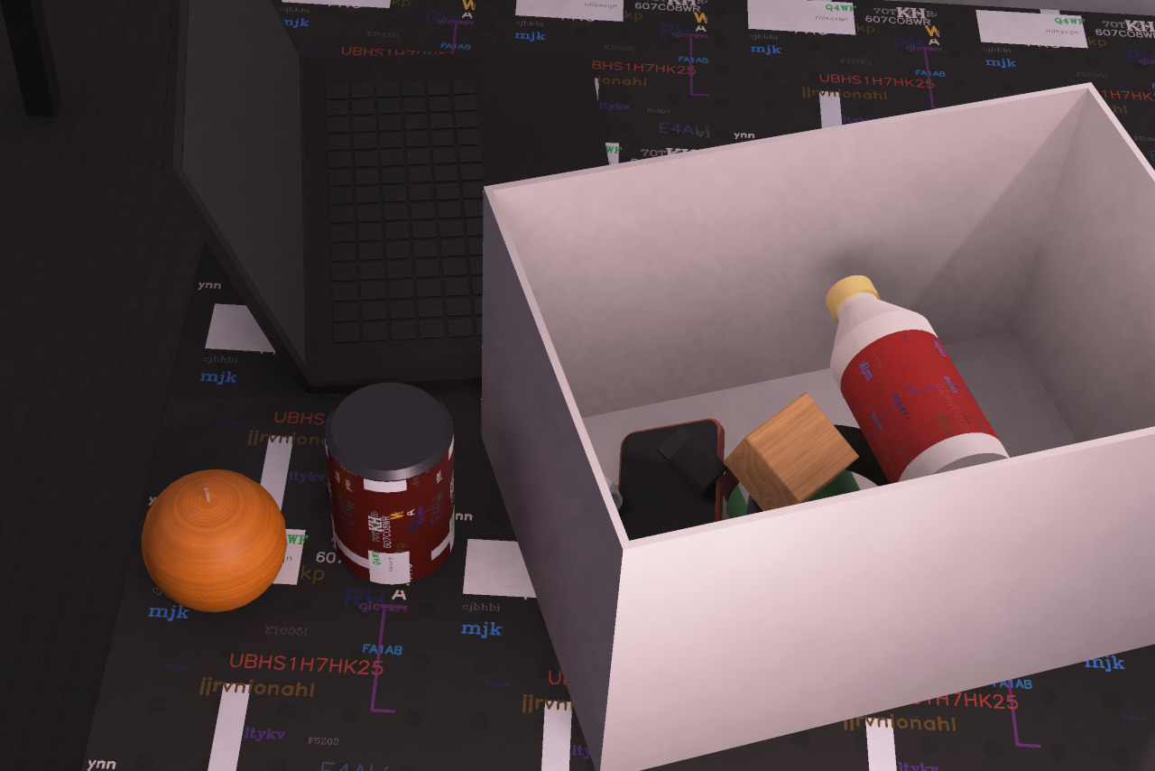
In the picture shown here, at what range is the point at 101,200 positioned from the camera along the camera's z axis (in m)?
2.67

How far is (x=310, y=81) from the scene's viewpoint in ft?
4.72

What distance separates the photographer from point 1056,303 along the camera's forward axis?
124.1cm

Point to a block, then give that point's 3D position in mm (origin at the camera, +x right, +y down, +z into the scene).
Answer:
(790, 456), at (116, 38, 1033)

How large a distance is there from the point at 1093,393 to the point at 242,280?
54.1cm

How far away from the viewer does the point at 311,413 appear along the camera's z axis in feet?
4.07

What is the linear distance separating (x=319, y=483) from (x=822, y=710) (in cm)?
34.7

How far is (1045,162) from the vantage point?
1.19 m

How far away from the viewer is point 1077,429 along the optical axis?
124.5 cm

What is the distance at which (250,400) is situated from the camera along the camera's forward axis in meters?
1.25

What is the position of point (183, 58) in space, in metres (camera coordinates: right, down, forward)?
(-0.240, -0.200, 1.162)

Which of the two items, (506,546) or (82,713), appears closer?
(506,546)

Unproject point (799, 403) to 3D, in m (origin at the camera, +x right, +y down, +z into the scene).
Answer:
(0.122, 0.010, 1.045)

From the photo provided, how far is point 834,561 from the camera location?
3.191ft

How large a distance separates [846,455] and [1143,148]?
0.54 meters

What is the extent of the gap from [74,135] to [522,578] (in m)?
1.80

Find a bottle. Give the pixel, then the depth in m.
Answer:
(904, 387), 1.056 m

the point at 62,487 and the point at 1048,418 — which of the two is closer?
the point at 1048,418

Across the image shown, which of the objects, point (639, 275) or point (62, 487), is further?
point (62, 487)
